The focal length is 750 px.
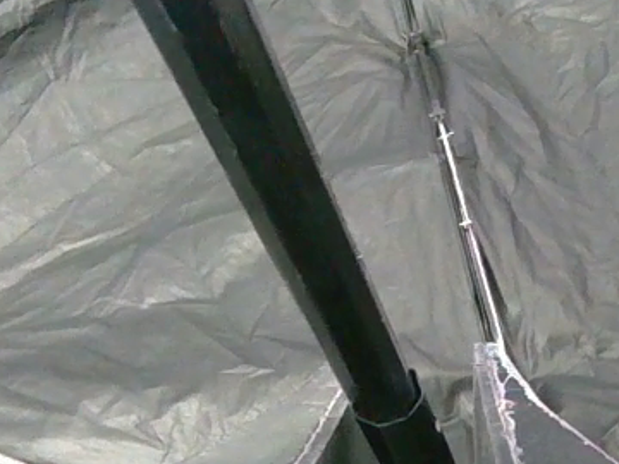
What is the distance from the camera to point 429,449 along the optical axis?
0.103m

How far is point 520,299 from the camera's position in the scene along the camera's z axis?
0.897 feet

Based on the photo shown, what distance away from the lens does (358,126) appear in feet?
1.156

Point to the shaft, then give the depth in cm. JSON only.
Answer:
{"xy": [243, 109], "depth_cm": 7.5}

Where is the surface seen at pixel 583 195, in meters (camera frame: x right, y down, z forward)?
(0.112, -0.016, 0.291)

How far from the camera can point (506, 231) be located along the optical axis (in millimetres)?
292

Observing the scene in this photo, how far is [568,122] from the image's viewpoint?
1.027ft

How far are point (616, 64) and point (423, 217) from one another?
0.115 metres

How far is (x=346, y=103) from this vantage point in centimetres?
36.1

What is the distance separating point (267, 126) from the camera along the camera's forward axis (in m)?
0.076

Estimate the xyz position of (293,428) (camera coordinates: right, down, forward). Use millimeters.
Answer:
(-2, 25, 97)

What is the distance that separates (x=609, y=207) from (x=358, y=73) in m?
0.144

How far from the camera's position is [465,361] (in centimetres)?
26.9
